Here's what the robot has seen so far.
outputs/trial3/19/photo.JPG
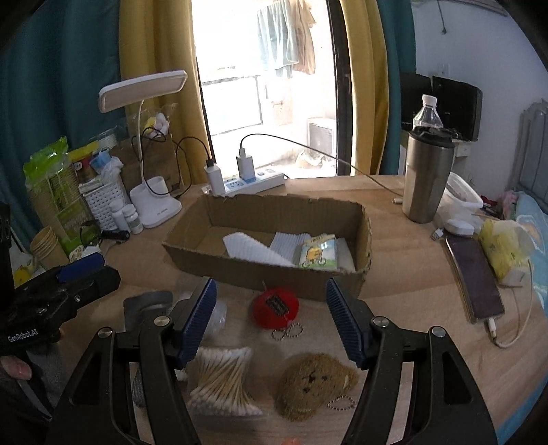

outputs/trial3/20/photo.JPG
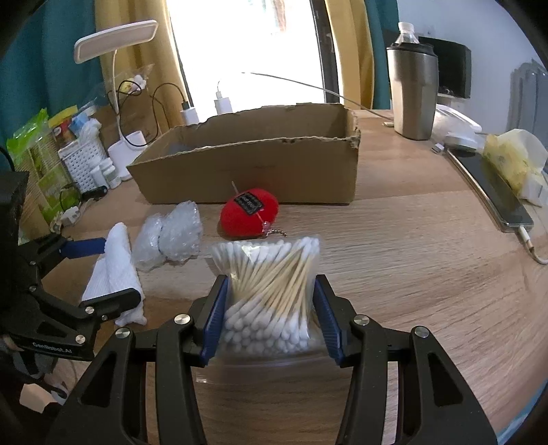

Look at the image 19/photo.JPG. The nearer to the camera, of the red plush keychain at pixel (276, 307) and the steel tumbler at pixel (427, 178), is the red plush keychain.
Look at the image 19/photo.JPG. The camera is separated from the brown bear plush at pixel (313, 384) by 139 millimetres.
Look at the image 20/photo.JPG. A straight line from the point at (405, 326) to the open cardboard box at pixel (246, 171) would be 171 millimetres long.
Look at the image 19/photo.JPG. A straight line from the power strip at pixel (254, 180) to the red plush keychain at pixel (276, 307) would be 325 millimetres long.
